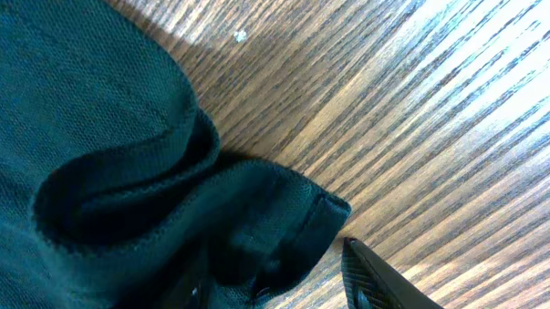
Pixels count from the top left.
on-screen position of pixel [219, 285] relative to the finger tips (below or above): below
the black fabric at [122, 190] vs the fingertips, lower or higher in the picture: higher
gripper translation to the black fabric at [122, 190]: 39 mm to the left, 31 mm up and 11 mm back
